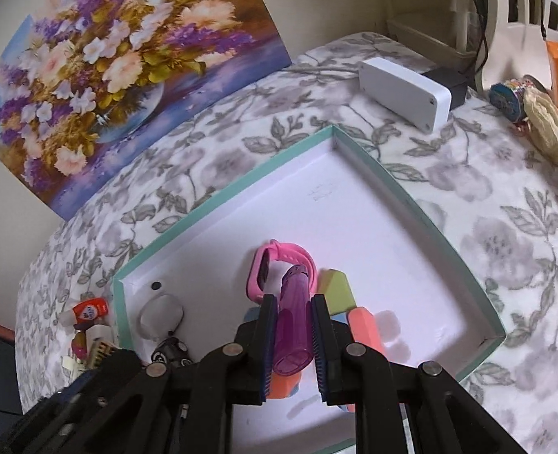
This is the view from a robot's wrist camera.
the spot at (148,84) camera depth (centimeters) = 31.8
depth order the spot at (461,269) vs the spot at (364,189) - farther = spot at (364,189)
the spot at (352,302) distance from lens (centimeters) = 16.2
